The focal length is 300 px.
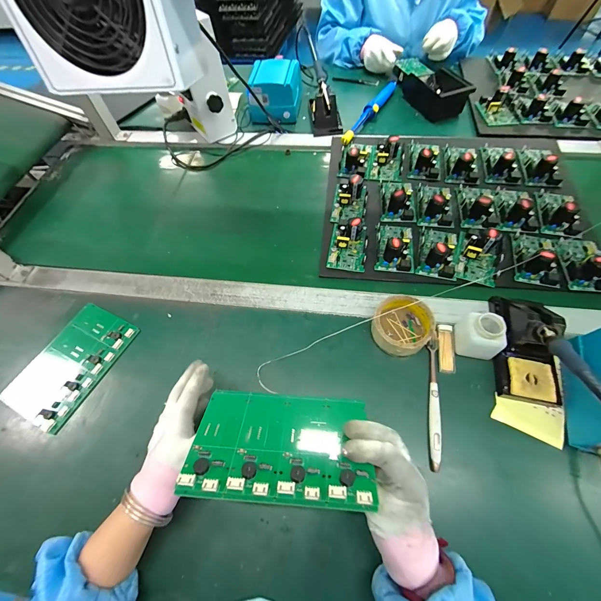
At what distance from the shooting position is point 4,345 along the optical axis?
1.703 ft

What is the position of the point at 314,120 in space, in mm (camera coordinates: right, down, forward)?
(37, -468, 773)

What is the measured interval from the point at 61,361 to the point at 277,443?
1.359 feet

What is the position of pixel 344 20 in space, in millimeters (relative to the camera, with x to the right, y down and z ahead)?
(141, -899, 950)

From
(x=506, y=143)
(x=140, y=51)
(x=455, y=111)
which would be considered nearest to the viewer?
(x=140, y=51)

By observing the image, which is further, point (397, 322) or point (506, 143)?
point (506, 143)

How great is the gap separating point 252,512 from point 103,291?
452 millimetres

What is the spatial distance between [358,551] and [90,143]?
43.22 inches

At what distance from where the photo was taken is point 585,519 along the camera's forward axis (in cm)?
36.3

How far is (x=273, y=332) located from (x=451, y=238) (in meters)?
0.387

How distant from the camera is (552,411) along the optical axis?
41.5 centimetres

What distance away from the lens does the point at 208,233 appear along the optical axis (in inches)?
24.91

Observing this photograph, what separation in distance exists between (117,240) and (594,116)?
45.43 inches

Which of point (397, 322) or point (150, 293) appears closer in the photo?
point (397, 322)

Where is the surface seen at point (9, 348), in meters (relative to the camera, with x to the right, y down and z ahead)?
(-0.503, 0.084, 0.514)

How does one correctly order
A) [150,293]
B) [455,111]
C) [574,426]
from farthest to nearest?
[455,111], [150,293], [574,426]

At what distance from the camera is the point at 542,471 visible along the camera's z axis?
40.0 cm

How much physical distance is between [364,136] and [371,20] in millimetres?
523

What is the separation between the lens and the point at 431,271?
537mm

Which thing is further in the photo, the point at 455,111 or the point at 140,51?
the point at 455,111

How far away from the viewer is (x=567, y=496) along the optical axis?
1.258 ft

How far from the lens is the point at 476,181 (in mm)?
645

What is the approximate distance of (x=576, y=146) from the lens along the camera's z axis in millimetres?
694
